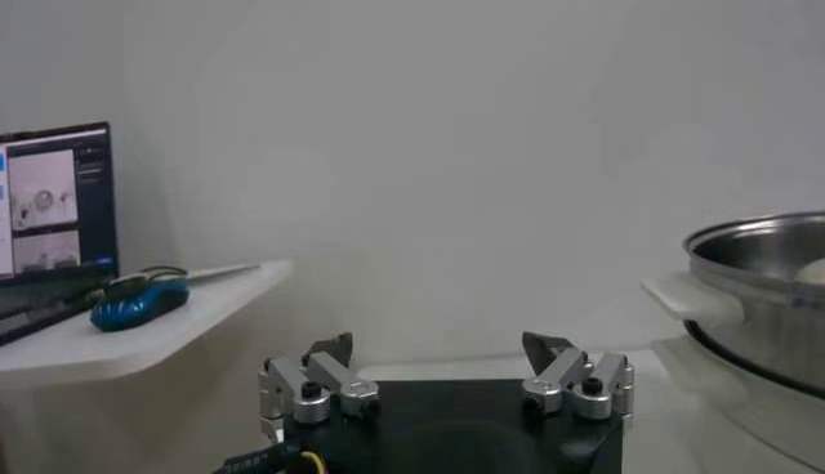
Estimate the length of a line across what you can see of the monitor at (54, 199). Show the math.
Real span ≈ 23.0 cm
Opposite edges: (50, 131), (59, 279)
Span in the image = sqrt((59 - 50)^2 + (279 - 131)^2) = 148 px
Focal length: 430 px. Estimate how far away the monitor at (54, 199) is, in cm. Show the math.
Distance from the camera = focal length * real span / span in the image = 430 * 23.0 / 148 = 66.8 cm
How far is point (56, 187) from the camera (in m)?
0.64
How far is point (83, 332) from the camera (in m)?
0.39
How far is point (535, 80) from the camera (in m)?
0.62
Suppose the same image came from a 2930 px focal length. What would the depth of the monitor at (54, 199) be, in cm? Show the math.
Distance from the camera = focal length * real span / span in the image = 2930 * 23.0 / 148 = 455.3 cm
